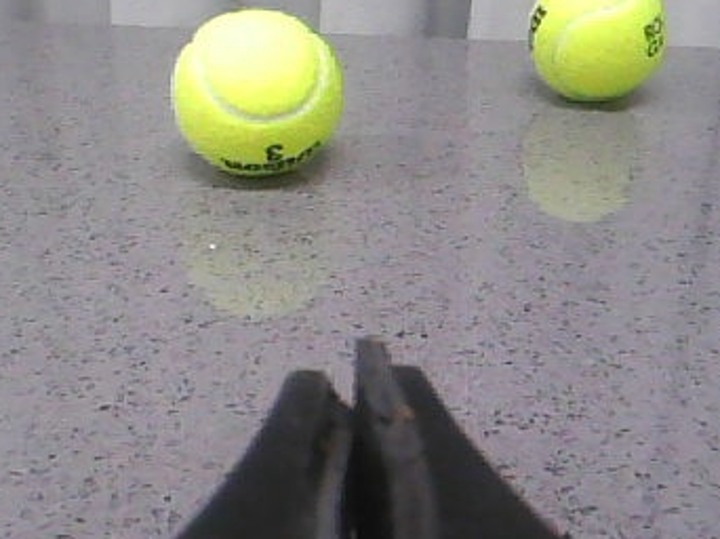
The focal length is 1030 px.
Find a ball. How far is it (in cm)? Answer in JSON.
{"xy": [596, 17], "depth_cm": 47.5}
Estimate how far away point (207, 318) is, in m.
0.304
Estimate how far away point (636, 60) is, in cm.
48.3
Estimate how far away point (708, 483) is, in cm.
24.0
